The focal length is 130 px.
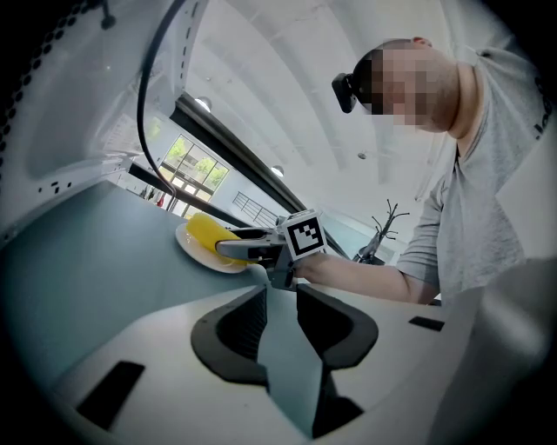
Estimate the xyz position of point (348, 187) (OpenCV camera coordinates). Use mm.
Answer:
(2202, -1063, 3900)

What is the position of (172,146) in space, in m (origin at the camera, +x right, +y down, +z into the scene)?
(-4.794, -3.296, 4.418)

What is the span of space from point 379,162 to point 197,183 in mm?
7157

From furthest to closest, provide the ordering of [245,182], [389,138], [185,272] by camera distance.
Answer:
[245,182] > [389,138] > [185,272]

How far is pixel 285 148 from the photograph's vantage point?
175.80 inches

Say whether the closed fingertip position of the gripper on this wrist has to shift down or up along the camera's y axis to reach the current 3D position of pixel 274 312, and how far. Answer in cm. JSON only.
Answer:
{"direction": "down", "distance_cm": 10.6}

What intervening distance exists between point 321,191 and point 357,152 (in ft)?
5.925

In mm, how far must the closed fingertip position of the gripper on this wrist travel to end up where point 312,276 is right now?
127

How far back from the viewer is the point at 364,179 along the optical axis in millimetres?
3626

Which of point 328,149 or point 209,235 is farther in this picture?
point 328,149

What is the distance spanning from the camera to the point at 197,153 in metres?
5.289

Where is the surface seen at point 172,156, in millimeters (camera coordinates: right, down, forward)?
(-4861, -2869, 4611)

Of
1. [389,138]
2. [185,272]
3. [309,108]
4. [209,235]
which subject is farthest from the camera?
[309,108]

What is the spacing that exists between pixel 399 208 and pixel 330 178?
242.9cm

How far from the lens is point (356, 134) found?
2.446 meters

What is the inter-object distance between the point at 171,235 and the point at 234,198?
23.047 ft

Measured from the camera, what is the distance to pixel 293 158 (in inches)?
189.55

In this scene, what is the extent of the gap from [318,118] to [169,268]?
3.603 m

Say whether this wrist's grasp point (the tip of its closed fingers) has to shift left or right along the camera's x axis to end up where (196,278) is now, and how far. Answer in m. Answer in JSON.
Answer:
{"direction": "left", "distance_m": 0.129}

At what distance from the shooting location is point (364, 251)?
1031 millimetres

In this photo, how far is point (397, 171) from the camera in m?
2.466

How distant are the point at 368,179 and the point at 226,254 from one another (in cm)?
450.4

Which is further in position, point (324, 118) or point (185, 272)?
point (324, 118)

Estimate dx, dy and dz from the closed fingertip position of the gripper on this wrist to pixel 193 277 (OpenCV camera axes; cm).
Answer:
(-13.2, 2.9, 4.9)

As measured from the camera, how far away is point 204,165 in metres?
5.676

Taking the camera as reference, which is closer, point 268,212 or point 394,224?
point 394,224

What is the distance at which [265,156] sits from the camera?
5.534 metres
